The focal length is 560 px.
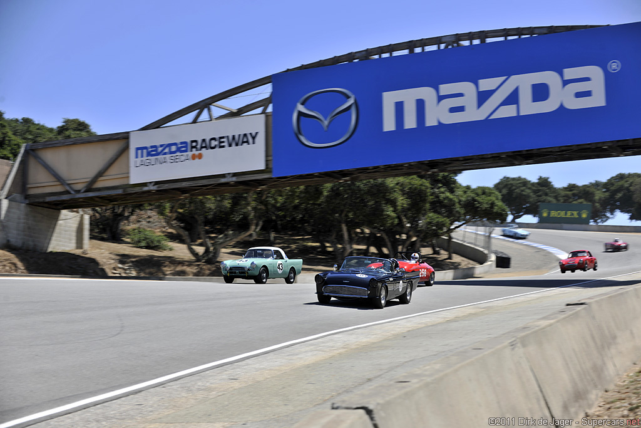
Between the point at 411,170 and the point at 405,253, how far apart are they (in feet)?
15.3

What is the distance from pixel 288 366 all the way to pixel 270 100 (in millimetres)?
25705

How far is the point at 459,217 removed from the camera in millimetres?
49094

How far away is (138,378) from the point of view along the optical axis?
6.51m

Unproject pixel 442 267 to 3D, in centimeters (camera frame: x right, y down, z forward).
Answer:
(1121, 493, 5138)

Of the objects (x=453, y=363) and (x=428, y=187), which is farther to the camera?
(x=428, y=187)

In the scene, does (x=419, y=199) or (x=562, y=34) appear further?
(x=419, y=199)

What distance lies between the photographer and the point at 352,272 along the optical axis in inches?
578

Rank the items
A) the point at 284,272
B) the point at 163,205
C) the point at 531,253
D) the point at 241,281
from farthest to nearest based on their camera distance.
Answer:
the point at 531,253
the point at 163,205
the point at 241,281
the point at 284,272

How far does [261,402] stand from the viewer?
5668mm

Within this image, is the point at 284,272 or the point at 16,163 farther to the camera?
the point at 16,163

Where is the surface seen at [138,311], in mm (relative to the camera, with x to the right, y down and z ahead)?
(-3889, 2089, 11992)

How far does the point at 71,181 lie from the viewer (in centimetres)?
3281

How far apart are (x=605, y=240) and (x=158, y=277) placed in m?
62.3

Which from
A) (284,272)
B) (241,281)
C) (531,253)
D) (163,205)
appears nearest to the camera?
(284,272)

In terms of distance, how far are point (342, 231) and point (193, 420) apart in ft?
122

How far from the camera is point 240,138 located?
1200 inches

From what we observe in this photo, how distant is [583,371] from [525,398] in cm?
191

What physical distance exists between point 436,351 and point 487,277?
1500 inches

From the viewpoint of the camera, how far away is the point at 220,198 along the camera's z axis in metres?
37.3

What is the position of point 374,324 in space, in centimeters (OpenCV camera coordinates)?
(114, 233, 1179)

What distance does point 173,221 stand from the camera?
38.1 meters

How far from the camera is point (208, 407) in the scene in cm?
555
